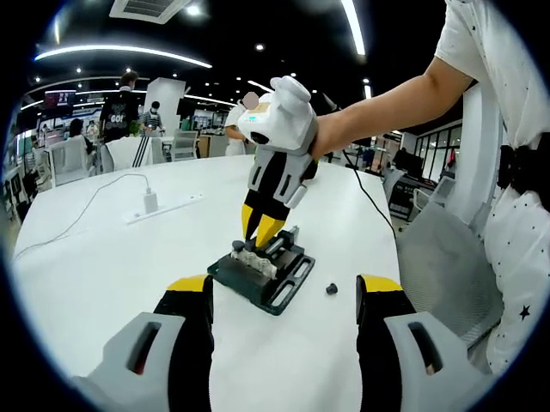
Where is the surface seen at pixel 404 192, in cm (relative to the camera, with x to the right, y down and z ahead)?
(203.5, -11.4, 251.6)

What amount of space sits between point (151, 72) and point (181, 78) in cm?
112.4

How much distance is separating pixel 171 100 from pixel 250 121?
6.25m

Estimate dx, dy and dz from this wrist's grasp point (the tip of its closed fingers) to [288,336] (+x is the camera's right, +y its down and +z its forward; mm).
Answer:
(5, 114, 64)

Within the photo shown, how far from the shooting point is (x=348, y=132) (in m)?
0.22

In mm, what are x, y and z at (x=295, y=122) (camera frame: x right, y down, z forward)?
(14, -81, 178)

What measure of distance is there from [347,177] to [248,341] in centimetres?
137.3

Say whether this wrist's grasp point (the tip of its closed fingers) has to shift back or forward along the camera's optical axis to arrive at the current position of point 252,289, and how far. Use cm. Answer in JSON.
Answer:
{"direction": "forward", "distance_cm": 10.1}

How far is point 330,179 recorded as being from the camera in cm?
114.2

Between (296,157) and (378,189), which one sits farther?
(378,189)

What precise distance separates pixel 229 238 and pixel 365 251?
0.32 metres

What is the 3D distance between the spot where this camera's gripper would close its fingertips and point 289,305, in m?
0.15

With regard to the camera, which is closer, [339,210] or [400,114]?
[400,114]

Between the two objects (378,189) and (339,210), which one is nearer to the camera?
(339,210)

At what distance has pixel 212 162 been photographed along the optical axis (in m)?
1.11

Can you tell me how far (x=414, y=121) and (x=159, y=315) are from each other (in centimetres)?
32.8

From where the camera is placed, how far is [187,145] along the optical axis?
2911 mm

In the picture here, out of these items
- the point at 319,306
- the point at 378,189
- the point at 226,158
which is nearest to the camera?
the point at 319,306

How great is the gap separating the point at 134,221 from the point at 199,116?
6.46 metres

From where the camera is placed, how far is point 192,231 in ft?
1.20

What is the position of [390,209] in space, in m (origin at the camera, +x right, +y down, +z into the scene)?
(1.872, 0.162, 2.718)

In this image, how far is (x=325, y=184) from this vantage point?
975 millimetres

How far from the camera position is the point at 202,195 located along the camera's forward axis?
0.57 m

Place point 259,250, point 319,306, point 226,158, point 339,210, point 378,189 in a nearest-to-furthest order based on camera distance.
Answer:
point 319,306
point 259,250
point 339,210
point 378,189
point 226,158

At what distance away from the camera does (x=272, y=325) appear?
19.4cm

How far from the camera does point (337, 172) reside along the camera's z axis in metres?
1.54

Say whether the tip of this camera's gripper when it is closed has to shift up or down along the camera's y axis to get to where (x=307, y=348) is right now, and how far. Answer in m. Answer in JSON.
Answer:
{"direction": "down", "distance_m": 0.123}
